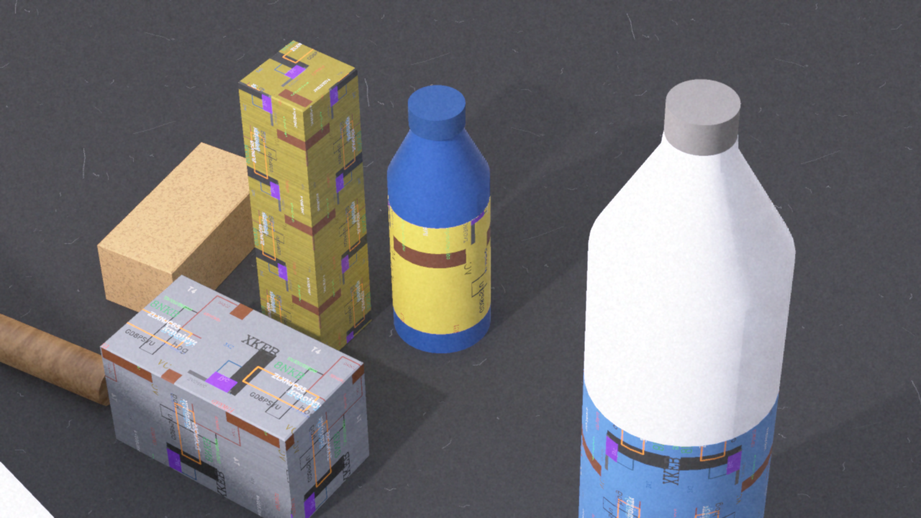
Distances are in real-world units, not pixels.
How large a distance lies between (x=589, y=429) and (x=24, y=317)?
402 millimetres

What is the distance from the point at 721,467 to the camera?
954 millimetres

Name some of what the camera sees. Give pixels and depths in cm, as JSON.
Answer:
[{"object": "bottle", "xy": [685, 326], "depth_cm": 89.2}]

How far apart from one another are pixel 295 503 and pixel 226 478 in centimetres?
4.3

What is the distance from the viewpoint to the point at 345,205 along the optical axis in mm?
1148

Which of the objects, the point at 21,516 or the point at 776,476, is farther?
the point at 776,476

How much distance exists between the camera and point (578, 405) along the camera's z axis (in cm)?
117.4

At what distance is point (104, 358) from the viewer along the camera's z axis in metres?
1.116

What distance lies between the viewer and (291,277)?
3.830ft

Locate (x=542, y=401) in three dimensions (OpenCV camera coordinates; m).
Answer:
(0.045, 0.078, 1.176)

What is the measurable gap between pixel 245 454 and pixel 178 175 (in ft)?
0.750

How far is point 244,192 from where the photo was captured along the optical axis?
1.243 metres

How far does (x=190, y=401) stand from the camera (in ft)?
3.579

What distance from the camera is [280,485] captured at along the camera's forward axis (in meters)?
1.088

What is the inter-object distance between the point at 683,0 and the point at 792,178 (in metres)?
0.195

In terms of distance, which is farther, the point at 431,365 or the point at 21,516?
the point at 431,365

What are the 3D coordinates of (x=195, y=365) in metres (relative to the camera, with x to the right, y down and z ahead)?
(-0.135, 0.055, 1.099)
